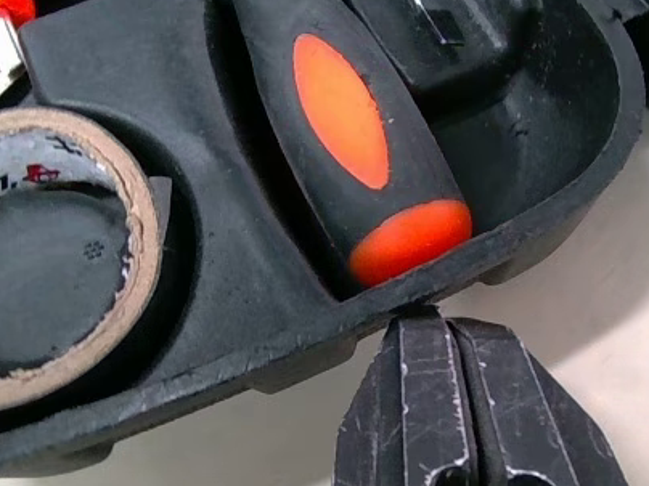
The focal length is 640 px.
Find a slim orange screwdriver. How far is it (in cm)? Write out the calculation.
Location: (363, 154)
Opposite edges: (269, 116), (385, 58)
Span in pixels = √((385 − 269)² + (116 − 58)²) = 130 px
Real span ≈ 2.4 cm
Distance = focal length × real span / span in pixels = 640 × 2.4 / 130 = 11.8 cm
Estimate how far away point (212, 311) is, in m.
0.110
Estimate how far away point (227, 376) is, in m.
0.096
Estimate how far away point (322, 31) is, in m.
0.121
